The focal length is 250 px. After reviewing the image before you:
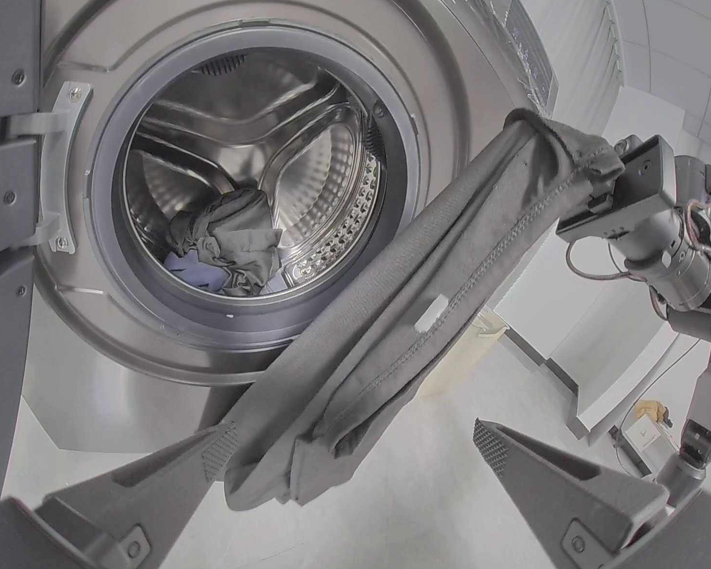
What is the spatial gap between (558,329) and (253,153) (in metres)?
2.491

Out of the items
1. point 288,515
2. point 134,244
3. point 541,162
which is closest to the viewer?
point 541,162

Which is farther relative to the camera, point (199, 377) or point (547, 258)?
point (547, 258)

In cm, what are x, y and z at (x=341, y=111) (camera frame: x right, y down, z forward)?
(-2.6, -35.4, 45.6)

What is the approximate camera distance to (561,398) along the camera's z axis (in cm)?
153.6

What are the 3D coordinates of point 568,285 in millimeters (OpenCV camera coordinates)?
(1841, -10, 1780)

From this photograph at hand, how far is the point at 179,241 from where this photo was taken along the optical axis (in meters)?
0.324

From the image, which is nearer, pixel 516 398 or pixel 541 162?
pixel 541 162

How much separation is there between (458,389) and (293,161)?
3.499 feet

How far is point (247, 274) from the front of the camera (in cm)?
34.8

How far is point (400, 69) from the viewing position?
0.618 ft

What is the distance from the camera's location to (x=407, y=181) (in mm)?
260

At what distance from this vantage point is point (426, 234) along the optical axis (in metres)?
0.152

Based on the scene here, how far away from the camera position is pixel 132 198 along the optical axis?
1.086 ft

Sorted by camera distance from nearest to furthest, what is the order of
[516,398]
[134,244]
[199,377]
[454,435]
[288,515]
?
[134,244] < [199,377] < [288,515] < [454,435] < [516,398]

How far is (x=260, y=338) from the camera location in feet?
0.956

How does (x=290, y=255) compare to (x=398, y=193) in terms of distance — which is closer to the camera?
(x=398, y=193)

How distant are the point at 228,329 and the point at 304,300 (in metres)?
0.119

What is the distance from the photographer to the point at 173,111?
1.011 ft

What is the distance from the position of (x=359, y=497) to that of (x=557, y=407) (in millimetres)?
1740

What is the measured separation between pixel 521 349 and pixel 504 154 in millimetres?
2495

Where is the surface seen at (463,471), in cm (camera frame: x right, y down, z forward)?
(33.6, 57.0, 61.7)

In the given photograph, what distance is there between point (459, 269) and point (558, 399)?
2188mm
